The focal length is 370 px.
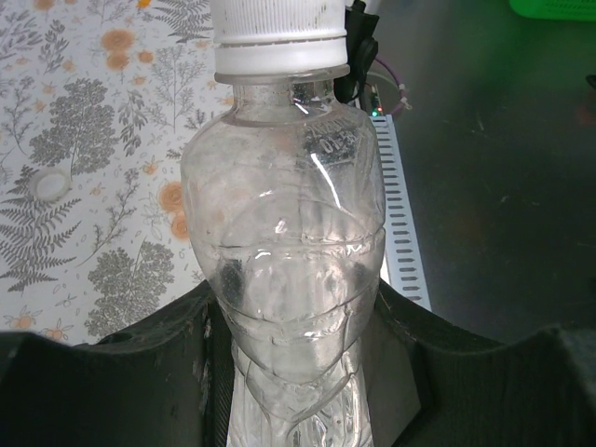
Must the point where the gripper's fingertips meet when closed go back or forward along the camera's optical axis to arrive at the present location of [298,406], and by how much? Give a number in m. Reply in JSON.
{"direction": "back", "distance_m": 0.056}

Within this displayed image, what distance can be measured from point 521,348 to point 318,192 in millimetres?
50

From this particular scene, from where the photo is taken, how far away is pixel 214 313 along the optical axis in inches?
3.89

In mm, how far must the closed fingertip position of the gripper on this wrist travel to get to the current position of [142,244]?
308

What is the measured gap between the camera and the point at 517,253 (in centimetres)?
42.4

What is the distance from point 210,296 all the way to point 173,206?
34.5 centimetres

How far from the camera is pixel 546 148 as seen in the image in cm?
48.9

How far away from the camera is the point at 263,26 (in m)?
0.071

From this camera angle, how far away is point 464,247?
0.424 meters

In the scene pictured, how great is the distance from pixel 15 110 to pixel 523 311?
0.666 metres

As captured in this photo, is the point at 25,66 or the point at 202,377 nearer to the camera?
the point at 202,377

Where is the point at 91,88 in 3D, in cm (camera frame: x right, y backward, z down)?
(-27.5, -49.0, -18.4)

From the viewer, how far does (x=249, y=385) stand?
3.79 inches

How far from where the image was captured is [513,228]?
437mm

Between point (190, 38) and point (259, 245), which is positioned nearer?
point (259, 245)

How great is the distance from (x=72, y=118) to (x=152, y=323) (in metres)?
0.487

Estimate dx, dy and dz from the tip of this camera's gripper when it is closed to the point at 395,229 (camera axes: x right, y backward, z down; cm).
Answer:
(11.7, -28.0, -1.3)

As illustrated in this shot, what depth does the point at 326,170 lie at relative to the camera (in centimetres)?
8.2

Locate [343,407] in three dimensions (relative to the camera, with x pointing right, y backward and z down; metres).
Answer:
(0.014, -0.101, 0.051)

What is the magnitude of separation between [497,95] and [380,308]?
21.54 inches

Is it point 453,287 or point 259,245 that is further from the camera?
point 453,287

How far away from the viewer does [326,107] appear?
0.083 metres

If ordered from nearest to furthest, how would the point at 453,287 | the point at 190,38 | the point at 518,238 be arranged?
the point at 453,287
the point at 518,238
the point at 190,38

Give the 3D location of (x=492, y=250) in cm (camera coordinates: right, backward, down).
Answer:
(23.1, -42.4, 3.1)

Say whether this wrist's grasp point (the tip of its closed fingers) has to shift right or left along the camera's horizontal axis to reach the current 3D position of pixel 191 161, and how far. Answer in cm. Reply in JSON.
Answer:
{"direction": "left", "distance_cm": 2.7}

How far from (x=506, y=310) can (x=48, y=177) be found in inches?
21.61

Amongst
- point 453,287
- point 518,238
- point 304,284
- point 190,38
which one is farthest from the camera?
point 190,38
